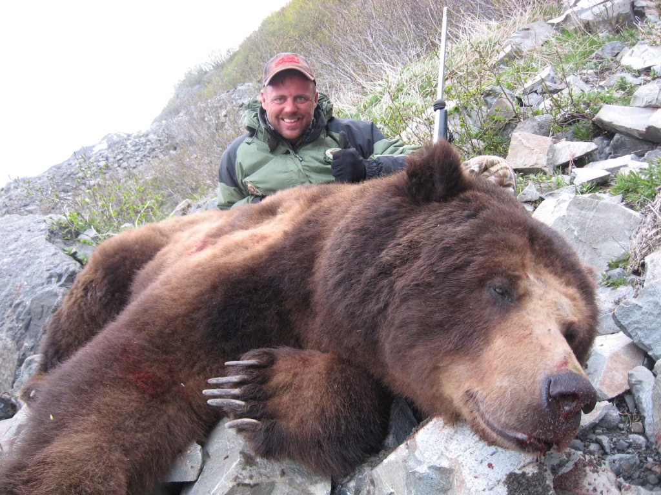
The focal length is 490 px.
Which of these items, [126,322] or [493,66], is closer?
[126,322]

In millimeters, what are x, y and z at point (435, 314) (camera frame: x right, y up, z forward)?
(331, -211, 1553)

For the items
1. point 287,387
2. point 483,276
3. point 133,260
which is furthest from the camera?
point 133,260

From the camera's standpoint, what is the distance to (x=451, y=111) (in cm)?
504

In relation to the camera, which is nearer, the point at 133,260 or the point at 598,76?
the point at 133,260

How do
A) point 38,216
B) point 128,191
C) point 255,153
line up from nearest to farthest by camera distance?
point 255,153
point 38,216
point 128,191

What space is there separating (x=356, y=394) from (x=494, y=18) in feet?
25.1

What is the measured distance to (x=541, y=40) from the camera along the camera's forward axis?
6453 millimetres

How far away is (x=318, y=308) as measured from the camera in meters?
1.92

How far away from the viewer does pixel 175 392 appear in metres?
1.85

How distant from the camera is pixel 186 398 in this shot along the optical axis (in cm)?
186

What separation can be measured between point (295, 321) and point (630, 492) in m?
1.25

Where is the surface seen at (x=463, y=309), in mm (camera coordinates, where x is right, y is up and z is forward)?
(406, -189, 1506)

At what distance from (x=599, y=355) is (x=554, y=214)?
1059mm

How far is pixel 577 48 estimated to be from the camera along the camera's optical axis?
592cm

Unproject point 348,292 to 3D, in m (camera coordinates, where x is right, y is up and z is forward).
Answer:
(0.06, -0.16, 1.79)

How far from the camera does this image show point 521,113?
15.3 ft

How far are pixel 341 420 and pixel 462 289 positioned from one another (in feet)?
2.18

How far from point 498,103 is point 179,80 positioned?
63.8 ft

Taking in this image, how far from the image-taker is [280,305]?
201 cm

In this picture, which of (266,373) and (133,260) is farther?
(133,260)

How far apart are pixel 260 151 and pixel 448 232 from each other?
2.38 m

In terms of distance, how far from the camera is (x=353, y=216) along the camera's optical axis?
1.93m
